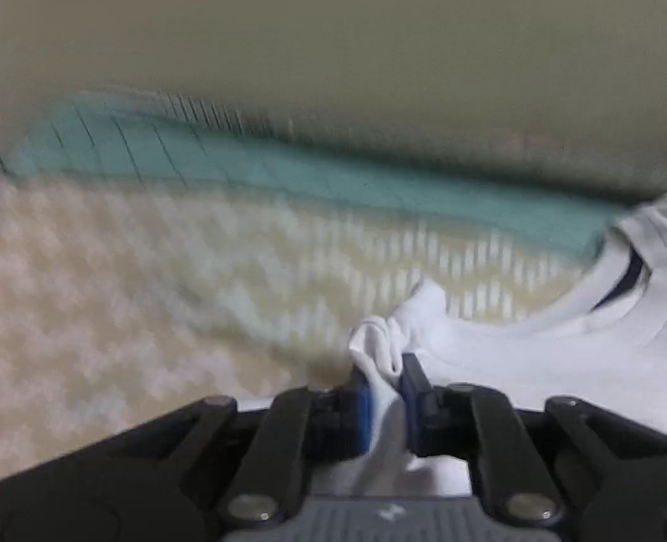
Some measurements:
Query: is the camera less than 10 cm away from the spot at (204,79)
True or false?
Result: false
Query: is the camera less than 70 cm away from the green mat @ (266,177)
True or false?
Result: true
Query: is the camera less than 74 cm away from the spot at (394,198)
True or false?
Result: true
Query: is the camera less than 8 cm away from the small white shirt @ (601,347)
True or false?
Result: false
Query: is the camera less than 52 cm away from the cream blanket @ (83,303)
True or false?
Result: true
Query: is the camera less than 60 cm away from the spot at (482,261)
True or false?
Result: true
